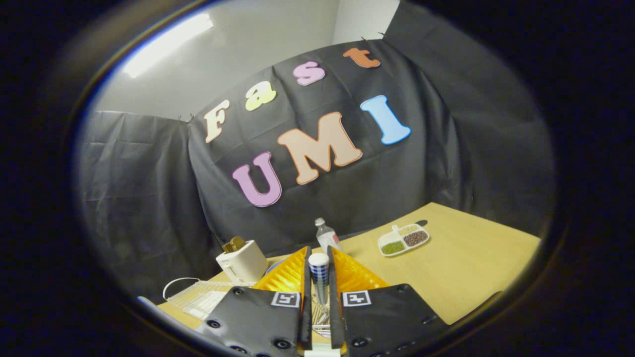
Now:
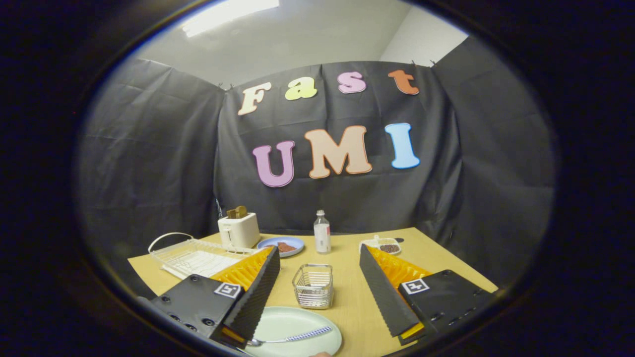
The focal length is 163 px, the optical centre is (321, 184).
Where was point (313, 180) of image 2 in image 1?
[304, 186]
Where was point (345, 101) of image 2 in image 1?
[309, 93]
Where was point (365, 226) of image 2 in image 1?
[379, 218]
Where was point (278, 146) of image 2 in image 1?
[254, 161]
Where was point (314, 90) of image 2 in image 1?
[273, 92]
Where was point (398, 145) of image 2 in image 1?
[381, 120]
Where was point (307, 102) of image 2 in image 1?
[270, 107]
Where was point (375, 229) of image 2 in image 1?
[391, 217]
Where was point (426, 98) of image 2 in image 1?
[390, 66]
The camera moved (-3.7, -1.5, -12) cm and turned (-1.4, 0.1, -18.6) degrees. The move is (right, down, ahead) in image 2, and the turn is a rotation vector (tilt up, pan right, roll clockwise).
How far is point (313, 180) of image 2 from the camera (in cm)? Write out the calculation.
Same point in image 1: (304, 186)
Lens distortion: small
Corrected for the turn = (304, 186) rotated by (1.4, -0.1, 18.6) degrees = (305, 177)
Disparity in x = 305 - 313 = -8 px, too small to triangulate
Estimated depth ≈ 97.7 cm
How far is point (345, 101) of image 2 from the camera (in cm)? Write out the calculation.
Same point in image 1: (309, 93)
Lens distortion: too large to triangulate
Estimated depth ≈ 94.7 cm
